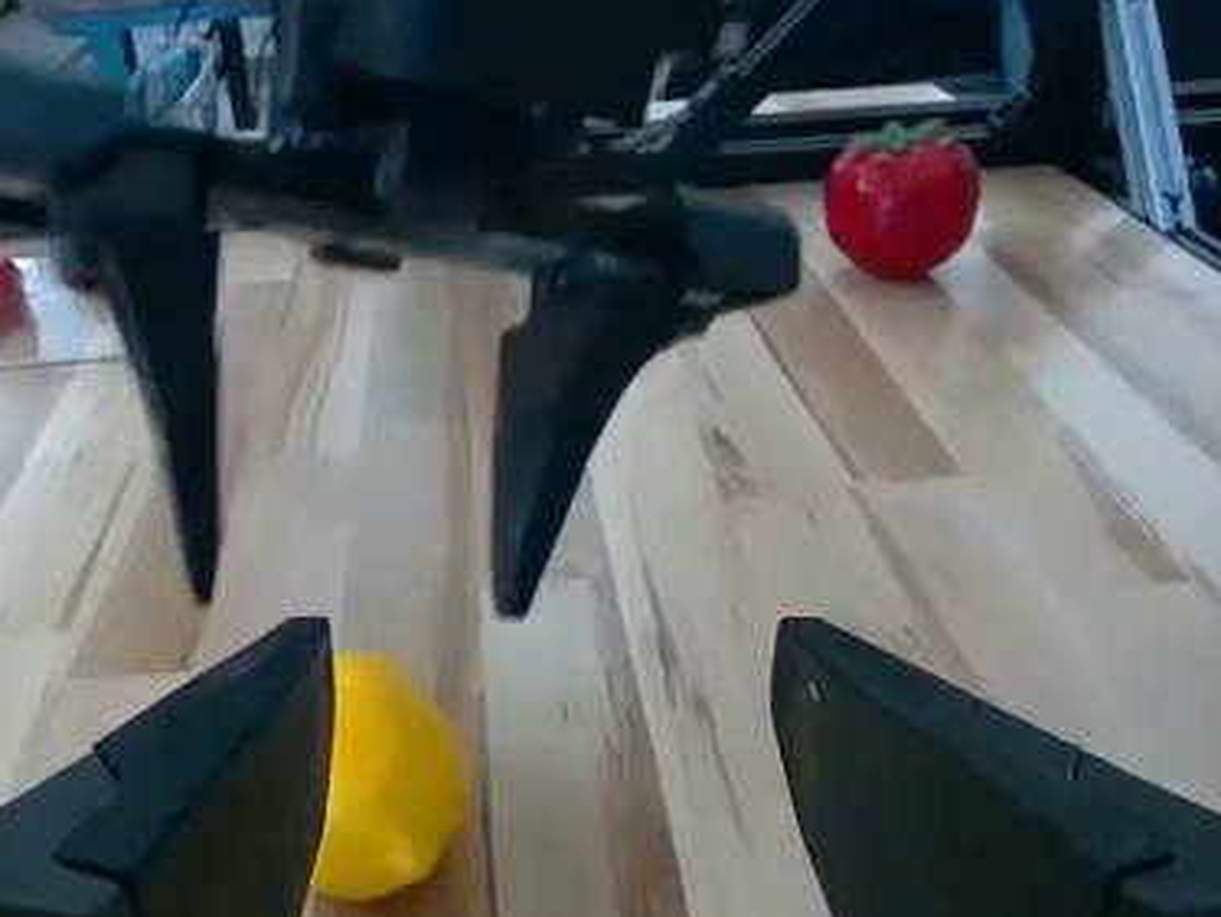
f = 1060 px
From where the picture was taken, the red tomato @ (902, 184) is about 46.6 centimetres away.
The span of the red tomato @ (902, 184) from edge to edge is 6.6 centimetres.
